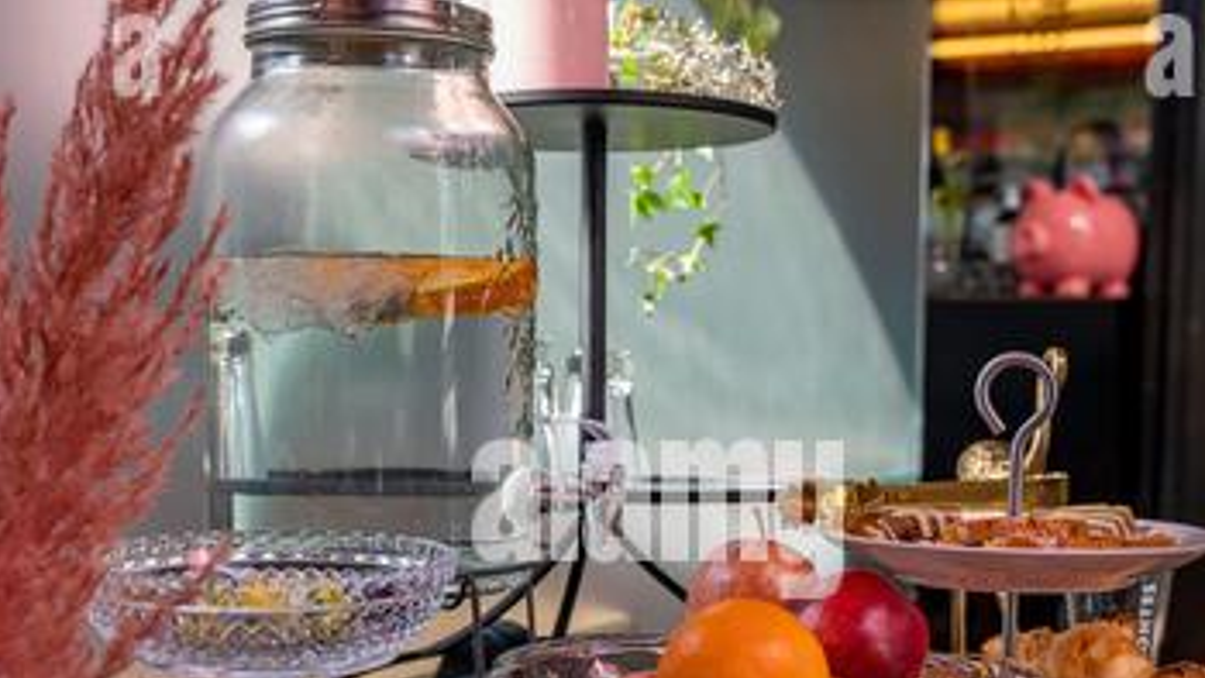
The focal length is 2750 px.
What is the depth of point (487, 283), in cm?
152.7
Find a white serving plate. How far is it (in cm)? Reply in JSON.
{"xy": [1038, 562], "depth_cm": 137.2}
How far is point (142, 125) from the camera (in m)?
1.032
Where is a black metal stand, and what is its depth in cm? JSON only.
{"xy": [597, 146], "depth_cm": 180.9}
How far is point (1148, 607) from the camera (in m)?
1.615
